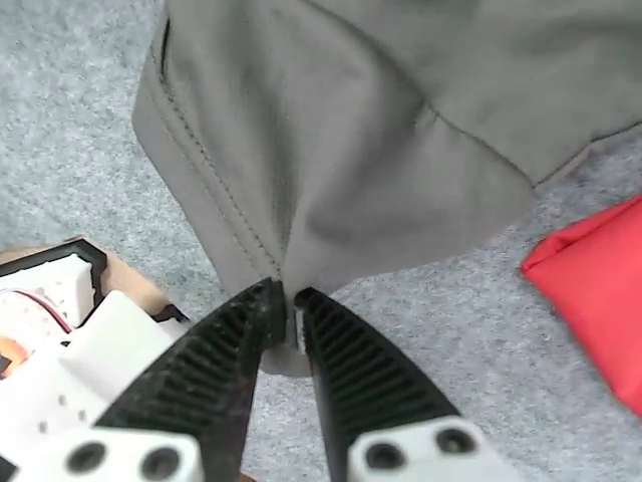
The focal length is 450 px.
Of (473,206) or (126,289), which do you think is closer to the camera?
(473,206)

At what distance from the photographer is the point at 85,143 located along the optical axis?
0.190 metres

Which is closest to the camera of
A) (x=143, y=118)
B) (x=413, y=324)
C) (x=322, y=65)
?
(x=322, y=65)

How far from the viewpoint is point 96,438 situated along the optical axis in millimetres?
75

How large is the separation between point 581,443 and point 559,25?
0.735 feet

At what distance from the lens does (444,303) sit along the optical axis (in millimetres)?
215

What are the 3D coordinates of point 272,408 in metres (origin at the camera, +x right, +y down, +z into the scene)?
(-0.024, 0.098, 0.259)

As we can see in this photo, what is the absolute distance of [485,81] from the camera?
6.27 inches

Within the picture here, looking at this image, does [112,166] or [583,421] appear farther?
[583,421]

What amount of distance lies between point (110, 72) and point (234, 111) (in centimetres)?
5.3

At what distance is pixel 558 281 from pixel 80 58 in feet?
0.678

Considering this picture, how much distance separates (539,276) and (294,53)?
13.0 centimetres

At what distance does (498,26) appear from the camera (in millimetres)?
151

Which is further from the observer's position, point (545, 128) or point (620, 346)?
point (620, 346)

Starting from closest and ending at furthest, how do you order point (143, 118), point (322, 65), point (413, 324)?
point (322, 65) < point (143, 118) < point (413, 324)

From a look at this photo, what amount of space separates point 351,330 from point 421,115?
9.1 centimetres

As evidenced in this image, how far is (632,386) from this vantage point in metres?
0.209

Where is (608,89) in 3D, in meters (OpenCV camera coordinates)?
(0.099, -0.049, 0.155)

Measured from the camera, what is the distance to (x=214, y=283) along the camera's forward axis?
21.8 cm

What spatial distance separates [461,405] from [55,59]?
250 mm

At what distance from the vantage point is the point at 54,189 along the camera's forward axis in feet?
0.661

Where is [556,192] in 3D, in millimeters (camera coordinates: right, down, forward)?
(97, -17, 184)

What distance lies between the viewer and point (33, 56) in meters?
0.175
